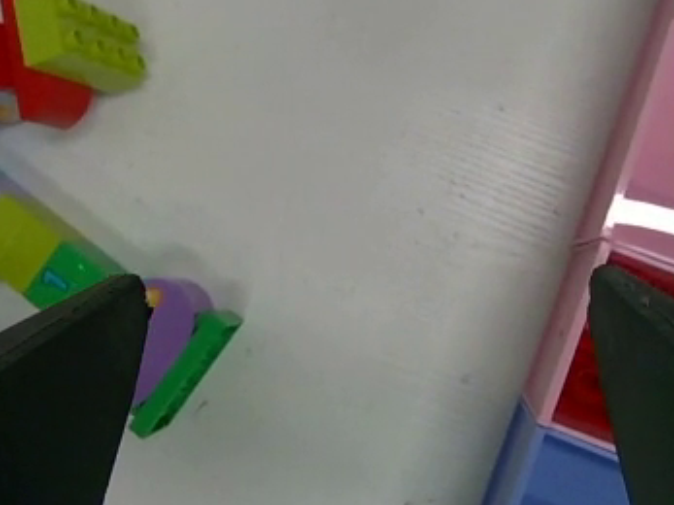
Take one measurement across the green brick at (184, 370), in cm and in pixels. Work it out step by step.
Actual size: about 6.5 cm
Edges: (141, 436), (224, 311)
Apparent size = sqrt((224 - 141)^2 + (436 - 311)^2) = 150 px
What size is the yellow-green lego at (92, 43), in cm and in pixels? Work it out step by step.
Actual size: about 6.4 cm
Edges: (18, 18), (145, 62)
Apparent size = sqrt((145 - 18)^2 + (62 - 18)^2) = 134 px
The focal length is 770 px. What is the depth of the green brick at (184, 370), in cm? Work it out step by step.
Distance = focal length * actual size / apparent size = 770 * 6.5 / 150 = 33.4 cm
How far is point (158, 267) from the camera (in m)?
0.38
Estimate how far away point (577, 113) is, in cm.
37.4
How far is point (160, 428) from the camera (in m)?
0.36
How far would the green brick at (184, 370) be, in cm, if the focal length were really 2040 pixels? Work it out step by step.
Distance = focal length * actual size / apparent size = 2040 * 6.5 / 150 = 88.4 cm
